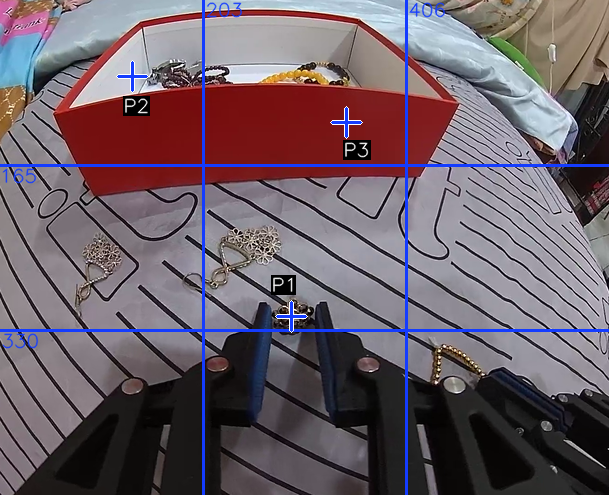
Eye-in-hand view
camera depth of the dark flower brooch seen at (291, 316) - 12 centimeters.
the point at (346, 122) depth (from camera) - 14 centimeters.
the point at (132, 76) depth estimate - 19 centimeters.
